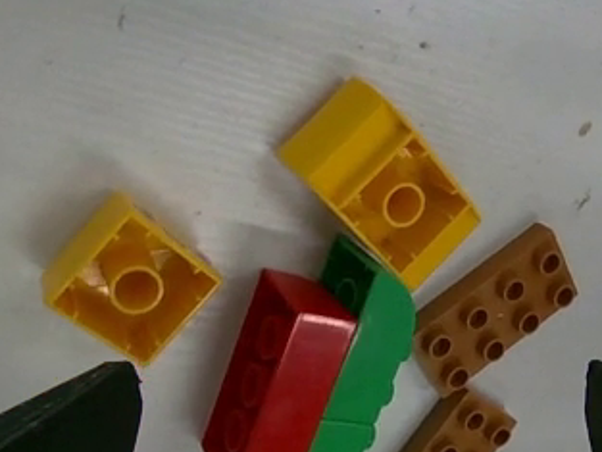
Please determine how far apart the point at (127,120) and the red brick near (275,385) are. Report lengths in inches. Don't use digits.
Three inches.
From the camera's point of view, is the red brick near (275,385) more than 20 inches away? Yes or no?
No.
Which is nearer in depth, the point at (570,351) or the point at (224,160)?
The point at (224,160).
